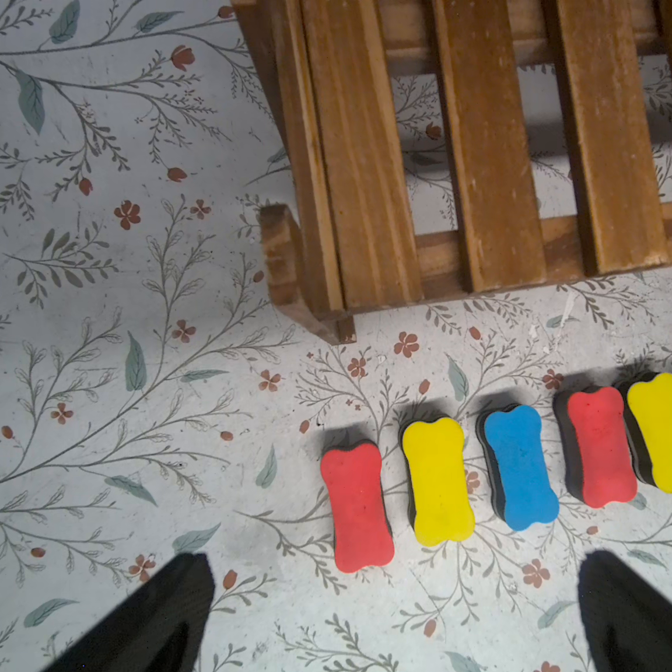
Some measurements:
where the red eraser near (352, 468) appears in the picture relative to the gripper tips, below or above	above
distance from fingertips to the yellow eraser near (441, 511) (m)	0.15
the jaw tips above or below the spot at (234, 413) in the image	below
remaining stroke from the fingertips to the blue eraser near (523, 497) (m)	0.12
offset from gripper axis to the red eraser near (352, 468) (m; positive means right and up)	-0.02, -0.08
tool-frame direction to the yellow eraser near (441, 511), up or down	down
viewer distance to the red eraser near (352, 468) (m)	0.24
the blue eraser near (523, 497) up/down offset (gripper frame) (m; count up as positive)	-0.10
